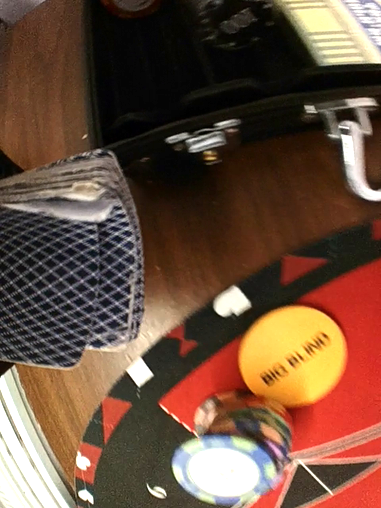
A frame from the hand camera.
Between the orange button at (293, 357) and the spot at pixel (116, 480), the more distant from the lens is the spot at pixel (116, 480).
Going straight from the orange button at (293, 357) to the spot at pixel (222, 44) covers 151mm.
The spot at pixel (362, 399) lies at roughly 99mm from the camera.
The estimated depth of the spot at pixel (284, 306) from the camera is 109mm.
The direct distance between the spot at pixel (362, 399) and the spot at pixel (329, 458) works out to 39mm.
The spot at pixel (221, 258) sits 118mm from the camera.
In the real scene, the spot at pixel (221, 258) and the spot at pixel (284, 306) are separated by 35mm, point to point.
